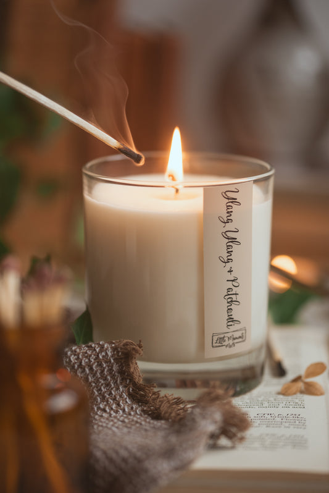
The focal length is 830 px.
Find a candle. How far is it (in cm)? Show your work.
Pixel: (167, 258)
Edge pixels: (156, 156), (176, 362)
Apparent span = √((176 - 156)² + (362 - 156)²) = 207 px
Actual span ≈ 8.4 cm
Depth = focal length × actual span / apparent span = 830 × 8.4 / 207 = 33.7 cm
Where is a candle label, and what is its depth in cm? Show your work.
Pixel: (228, 268)
Edge pixels: (225, 354), (229, 185)
Apparent span = √((229 - 225)² + (354 - 185)²) = 169 px
Actual span ≈ 6.8 cm
Depth = focal length × actual span / apparent span = 830 × 6.8 / 169 = 33.4 cm
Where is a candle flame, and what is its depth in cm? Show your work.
Pixel: (175, 159)
Edge pixels: (174, 181), (177, 126)
Apparent span = √((177 - 174)² + (181 - 126)²) = 55 px
Actual span ≈ 2.3 cm
Depth = focal length × actual span / apparent span = 830 × 2.3 / 55 = 34.7 cm
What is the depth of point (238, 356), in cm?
34.8
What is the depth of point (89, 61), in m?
0.398
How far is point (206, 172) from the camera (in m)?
0.404
